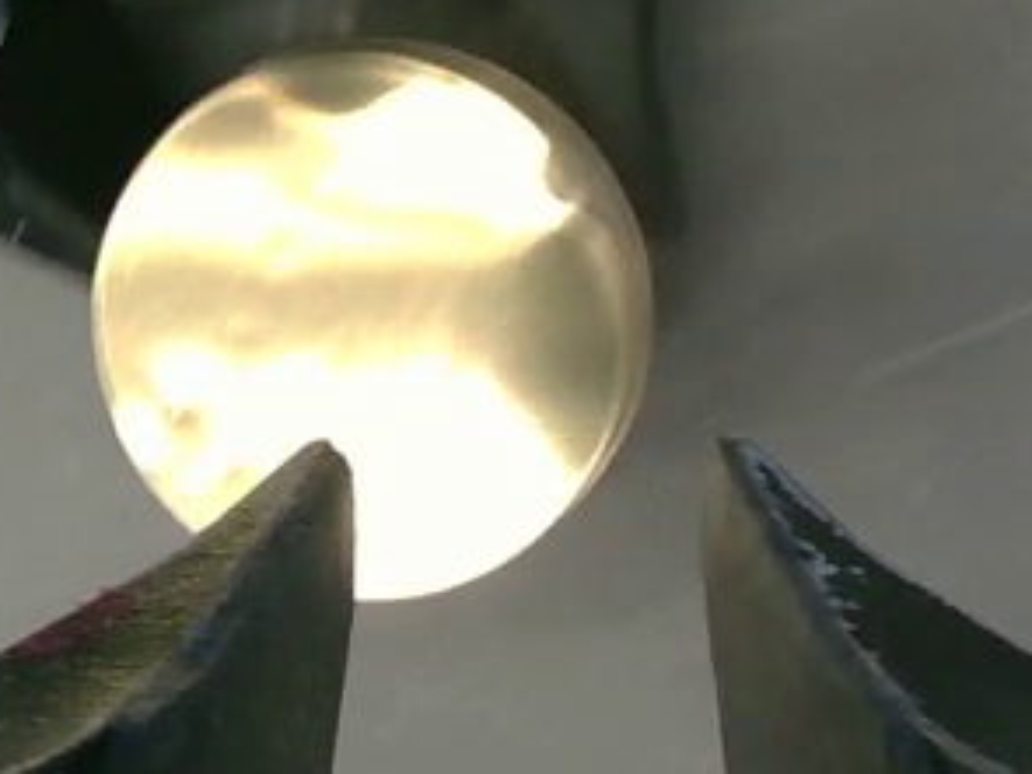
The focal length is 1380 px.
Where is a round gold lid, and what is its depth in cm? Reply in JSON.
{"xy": [372, 253], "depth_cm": 20.0}
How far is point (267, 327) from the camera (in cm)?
20.4
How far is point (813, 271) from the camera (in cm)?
25.9
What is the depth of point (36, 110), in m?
0.222
